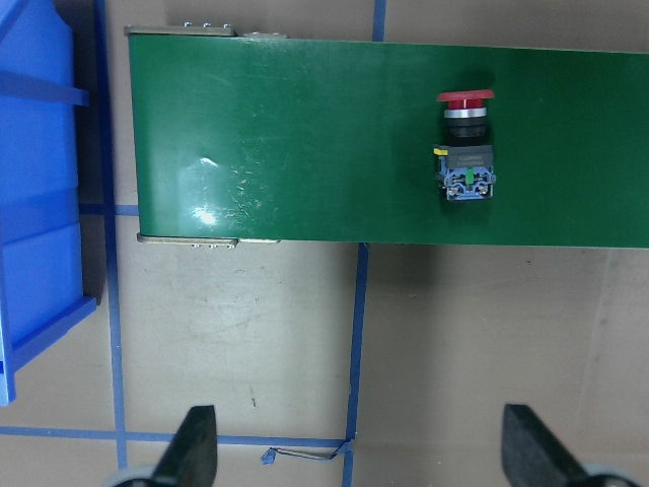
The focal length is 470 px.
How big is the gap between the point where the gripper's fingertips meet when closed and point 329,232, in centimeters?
22.6

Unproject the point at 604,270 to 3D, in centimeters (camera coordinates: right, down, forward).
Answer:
(27.1, 2.4, 45.8)

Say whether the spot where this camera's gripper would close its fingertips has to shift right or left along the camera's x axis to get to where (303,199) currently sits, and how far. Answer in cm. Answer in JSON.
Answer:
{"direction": "left", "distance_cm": 3.1}

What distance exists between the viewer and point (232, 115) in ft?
1.169

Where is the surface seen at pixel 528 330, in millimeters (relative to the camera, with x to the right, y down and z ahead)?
(202, 85, 471)

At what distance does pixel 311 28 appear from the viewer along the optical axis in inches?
16.01

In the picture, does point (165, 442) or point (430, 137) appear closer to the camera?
point (430, 137)

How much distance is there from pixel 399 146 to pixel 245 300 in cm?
21.2

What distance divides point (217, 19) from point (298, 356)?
32.1cm

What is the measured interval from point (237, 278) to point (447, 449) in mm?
287

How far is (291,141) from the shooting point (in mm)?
361

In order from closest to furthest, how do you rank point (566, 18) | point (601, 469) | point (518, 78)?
point (518, 78)
point (566, 18)
point (601, 469)

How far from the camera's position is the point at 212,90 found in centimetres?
35.2

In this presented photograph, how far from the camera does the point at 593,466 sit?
0.506 m

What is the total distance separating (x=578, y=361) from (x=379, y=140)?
12.46 inches

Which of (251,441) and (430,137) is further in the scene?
(251,441)

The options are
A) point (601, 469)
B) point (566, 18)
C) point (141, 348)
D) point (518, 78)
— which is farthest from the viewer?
point (601, 469)

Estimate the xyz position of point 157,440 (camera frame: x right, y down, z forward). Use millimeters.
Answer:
(-178, 205, 493)

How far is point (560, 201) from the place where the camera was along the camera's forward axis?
1.220ft

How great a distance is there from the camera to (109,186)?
1.425ft

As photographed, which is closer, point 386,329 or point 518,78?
point 518,78

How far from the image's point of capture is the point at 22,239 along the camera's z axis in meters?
0.348

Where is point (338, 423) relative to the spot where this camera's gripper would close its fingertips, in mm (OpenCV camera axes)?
(-1, 128, 331)

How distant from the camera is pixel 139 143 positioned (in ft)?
1.181

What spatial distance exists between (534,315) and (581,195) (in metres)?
0.145

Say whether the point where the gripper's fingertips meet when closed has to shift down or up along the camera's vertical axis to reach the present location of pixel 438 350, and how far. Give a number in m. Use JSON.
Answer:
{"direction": "down", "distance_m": 0.048}

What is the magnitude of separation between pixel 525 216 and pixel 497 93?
9.8 centimetres
